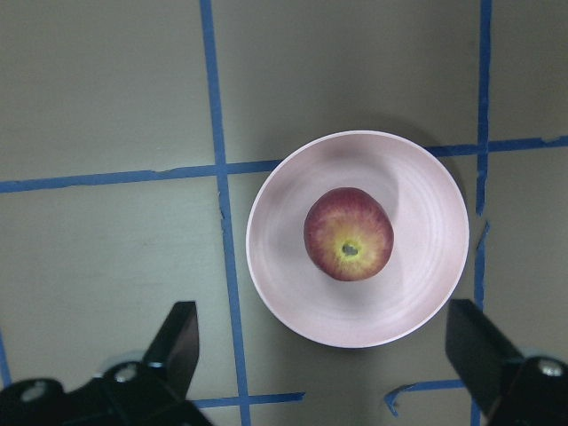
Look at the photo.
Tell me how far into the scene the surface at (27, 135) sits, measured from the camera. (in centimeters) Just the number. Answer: 37.3
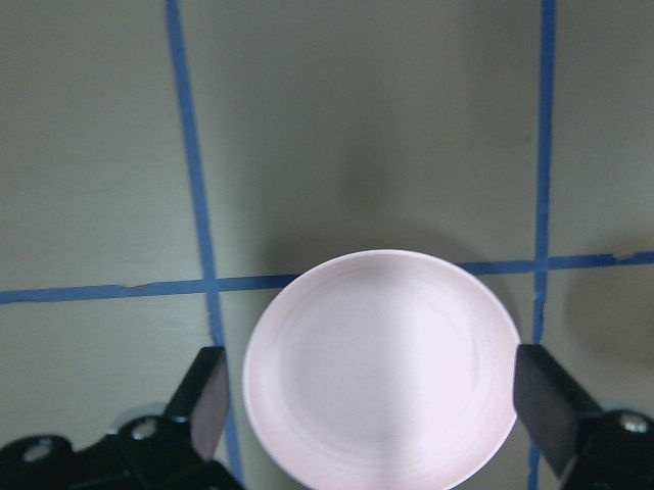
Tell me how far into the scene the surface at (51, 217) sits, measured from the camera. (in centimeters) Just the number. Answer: 33.1
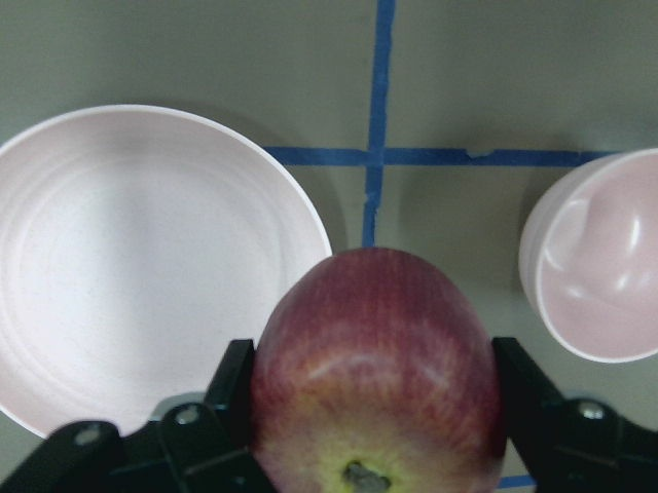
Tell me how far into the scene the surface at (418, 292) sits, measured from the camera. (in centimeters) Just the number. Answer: 13.5
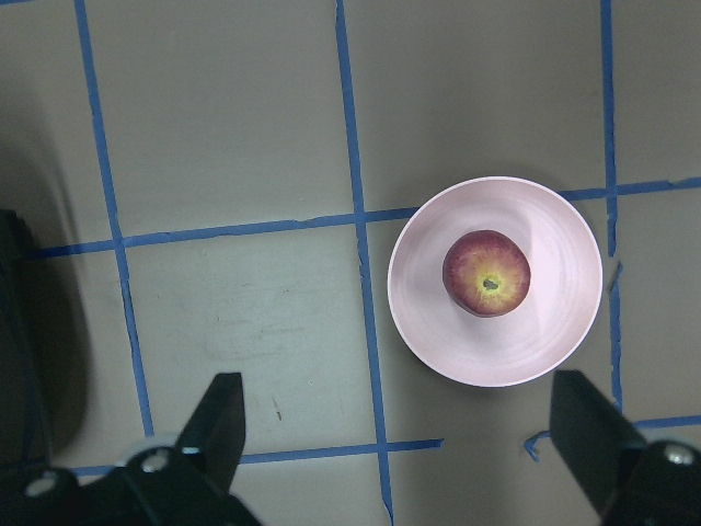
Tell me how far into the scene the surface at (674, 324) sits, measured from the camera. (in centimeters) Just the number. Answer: 50.3
